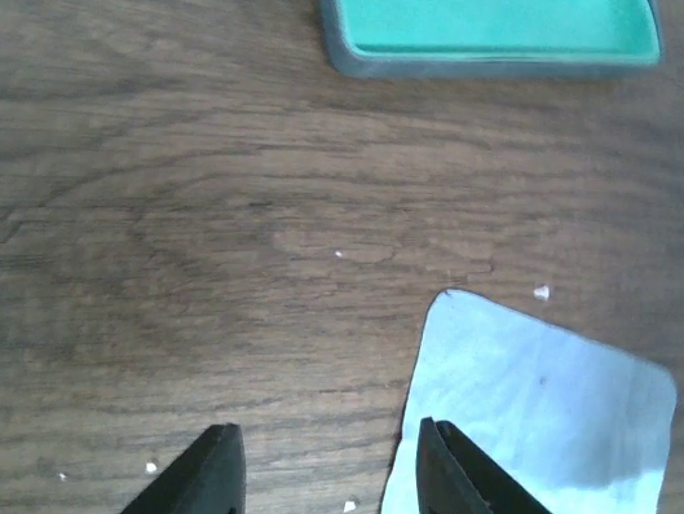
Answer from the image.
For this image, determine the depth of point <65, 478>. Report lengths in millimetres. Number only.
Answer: 143
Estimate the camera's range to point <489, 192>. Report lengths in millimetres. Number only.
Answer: 211
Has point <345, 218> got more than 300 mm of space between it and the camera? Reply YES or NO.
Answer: NO
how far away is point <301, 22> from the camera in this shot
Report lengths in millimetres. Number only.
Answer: 188
